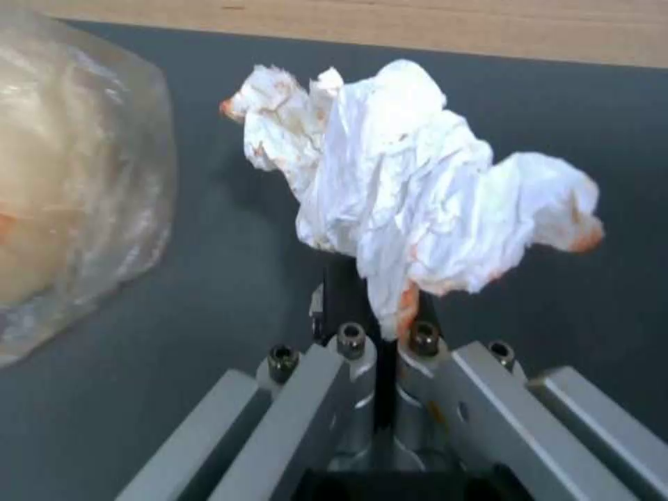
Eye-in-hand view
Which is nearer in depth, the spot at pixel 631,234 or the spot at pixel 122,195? The spot at pixel 122,195
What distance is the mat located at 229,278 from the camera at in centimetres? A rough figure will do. About 12 cm
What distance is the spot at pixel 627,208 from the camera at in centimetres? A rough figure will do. About 14 cm
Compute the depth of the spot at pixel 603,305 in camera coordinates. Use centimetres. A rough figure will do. About 12 cm
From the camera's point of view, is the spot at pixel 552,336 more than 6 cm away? Yes
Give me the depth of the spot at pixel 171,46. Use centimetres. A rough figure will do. About 17 cm
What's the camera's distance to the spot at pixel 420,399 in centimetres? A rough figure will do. About 9 cm
